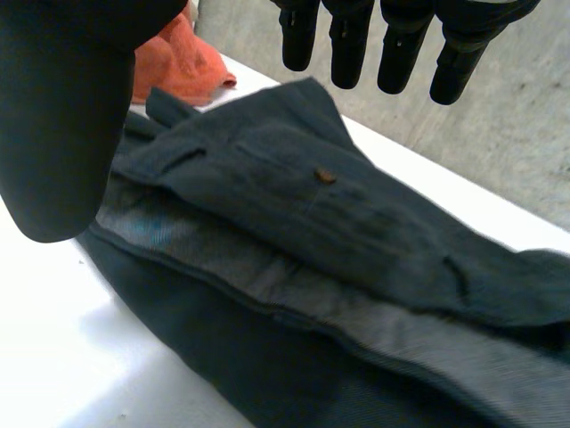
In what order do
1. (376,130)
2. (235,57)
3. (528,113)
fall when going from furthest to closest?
1. (235,57)
2. (376,130)
3. (528,113)

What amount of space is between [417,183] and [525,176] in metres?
0.21

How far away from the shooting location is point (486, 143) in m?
0.54

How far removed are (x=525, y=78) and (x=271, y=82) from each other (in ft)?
1.42

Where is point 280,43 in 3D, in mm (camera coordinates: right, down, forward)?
(-4, -339, 707)

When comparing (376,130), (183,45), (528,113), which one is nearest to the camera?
(183,45)

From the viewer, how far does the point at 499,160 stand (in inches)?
21.21

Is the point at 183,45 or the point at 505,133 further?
the point at 505,133

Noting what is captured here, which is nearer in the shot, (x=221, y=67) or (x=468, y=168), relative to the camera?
(x=221, y=67)

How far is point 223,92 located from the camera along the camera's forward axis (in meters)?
0.48

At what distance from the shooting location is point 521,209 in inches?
20.73

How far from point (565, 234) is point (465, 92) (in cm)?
25.2

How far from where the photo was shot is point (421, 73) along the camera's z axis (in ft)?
1.88

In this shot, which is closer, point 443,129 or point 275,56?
point 443,129

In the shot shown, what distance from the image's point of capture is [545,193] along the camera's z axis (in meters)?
0.51

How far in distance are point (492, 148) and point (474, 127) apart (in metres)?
0.04

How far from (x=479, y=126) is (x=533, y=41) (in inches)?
4.97

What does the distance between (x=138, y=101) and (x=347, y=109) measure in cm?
41.1

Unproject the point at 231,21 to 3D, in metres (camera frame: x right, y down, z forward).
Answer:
(-0.111, -0.414, 0.764)

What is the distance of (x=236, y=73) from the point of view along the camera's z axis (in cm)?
66.6

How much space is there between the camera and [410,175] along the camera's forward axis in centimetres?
46.4

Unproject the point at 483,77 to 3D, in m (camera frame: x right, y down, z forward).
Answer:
(0.304, -0.202, 0.525)

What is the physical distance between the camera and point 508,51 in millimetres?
499
